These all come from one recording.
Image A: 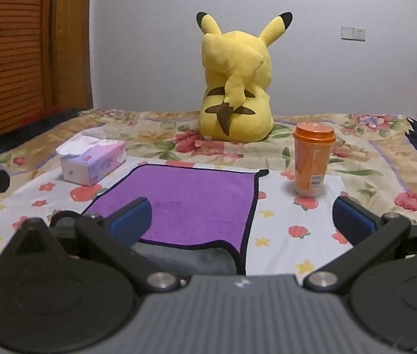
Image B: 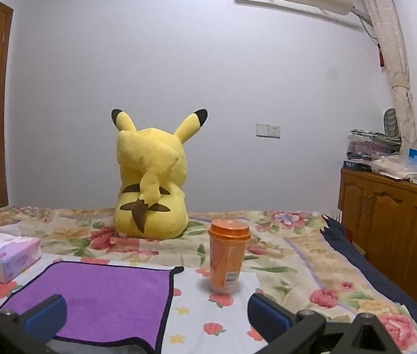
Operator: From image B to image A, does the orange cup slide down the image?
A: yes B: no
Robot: B
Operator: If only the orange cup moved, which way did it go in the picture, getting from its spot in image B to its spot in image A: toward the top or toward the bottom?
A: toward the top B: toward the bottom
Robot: A
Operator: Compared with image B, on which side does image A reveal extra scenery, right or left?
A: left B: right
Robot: A
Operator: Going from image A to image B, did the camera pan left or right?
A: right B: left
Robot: A
